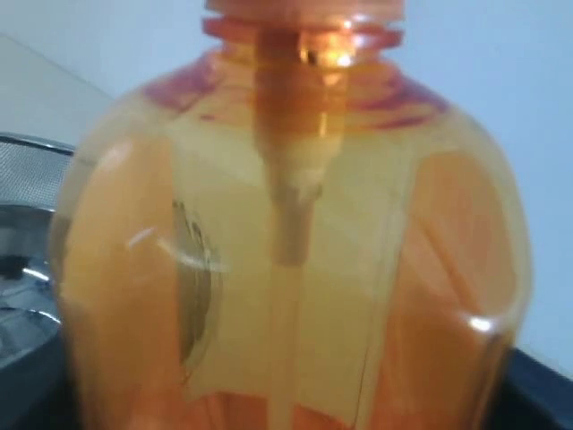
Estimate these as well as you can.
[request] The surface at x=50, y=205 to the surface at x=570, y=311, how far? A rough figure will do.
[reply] 18 inches
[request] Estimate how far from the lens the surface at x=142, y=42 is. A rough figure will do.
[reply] 23 inches
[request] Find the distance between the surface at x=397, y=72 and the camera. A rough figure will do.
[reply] 17 inches
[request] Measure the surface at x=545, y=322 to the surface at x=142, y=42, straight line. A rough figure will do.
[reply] 22 inches
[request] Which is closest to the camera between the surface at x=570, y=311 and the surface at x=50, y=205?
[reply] the surface at x=50, y=205
